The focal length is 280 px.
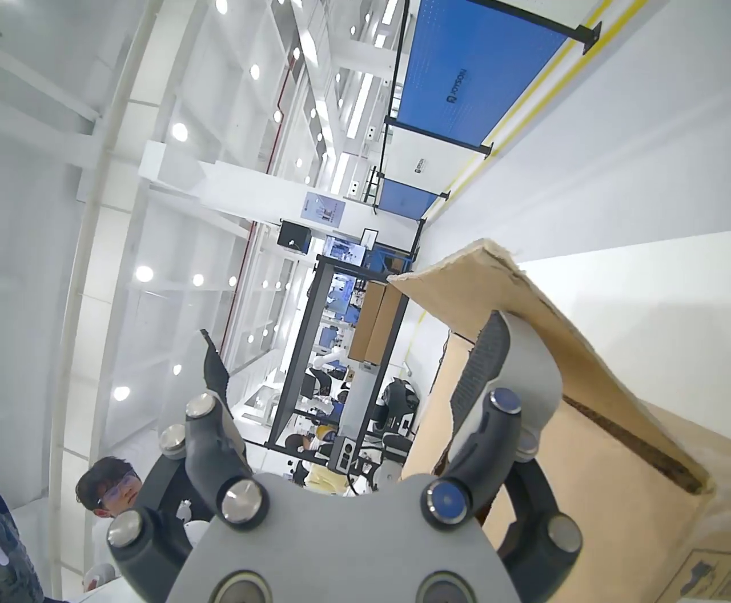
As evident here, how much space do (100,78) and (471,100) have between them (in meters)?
3.867

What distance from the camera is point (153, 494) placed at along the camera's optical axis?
6.7 cm

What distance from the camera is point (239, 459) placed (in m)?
0.069

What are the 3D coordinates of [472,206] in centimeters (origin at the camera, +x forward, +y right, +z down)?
(286.4, 117.8, -98.1)

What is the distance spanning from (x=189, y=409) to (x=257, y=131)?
5725 millimetres

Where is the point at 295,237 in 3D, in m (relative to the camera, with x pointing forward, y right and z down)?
(4.209, -0.983, -0.955)

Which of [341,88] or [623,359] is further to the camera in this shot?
[341,88]

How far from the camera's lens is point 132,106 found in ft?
9.284

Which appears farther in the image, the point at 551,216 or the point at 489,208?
the point at 489,208

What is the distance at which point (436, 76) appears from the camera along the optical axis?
2.102 meters

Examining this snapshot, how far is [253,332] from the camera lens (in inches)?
233.66

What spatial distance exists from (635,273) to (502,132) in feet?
10.115

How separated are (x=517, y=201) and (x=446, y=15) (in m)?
1.293

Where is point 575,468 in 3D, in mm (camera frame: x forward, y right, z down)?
(155, 126, 97)

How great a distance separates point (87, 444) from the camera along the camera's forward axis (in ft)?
10.436

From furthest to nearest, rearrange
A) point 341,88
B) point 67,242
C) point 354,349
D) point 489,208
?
point 341,88, point 67,242, point 489,208, point 354,349

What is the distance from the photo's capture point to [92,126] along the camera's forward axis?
284.4cm

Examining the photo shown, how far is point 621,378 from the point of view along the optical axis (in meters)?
0.289

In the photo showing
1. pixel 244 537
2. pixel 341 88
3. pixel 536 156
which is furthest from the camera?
pixel 341 88

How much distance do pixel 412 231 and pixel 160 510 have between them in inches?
166.81

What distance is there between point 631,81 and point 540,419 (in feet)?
6.354

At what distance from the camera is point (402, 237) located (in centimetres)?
409.6
